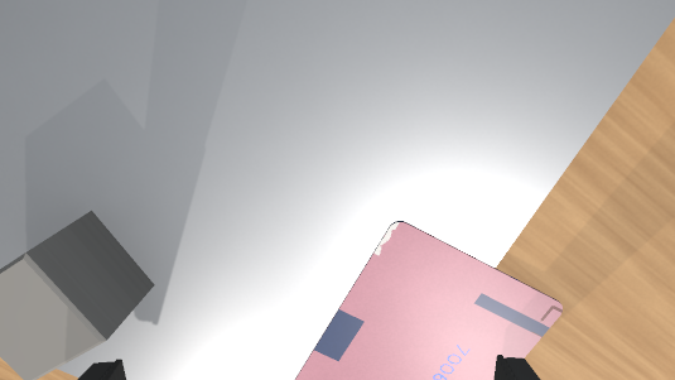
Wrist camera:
Check which of the cube at 56,298 and the card at 415,340 is farther from the camera.
It's the card.
In this picture, how far from the camera is point 420,369?
I'd say 13.4 centimetres.
How far back is point 394,304 relative to point 331,44, as seen by the camera?
Point 394,304 sits 2.1 centimetres further back.
How far is the card at 415,340 from point 613,183?
6.7 centimetres or so.
